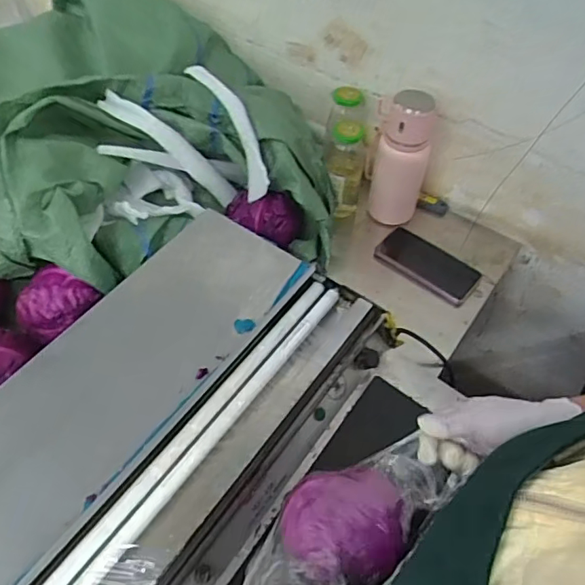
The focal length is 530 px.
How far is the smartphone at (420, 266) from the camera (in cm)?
85.5
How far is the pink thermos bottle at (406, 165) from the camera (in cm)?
85.4
